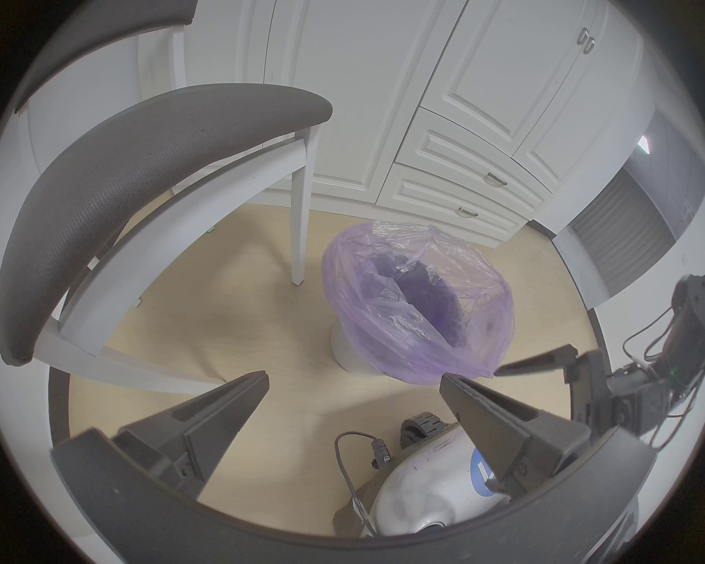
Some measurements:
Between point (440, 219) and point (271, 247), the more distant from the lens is point (440, 219).
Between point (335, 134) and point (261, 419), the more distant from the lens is point (335, 134).
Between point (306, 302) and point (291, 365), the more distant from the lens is point (306, 302).
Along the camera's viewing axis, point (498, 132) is 40.3 cm out.
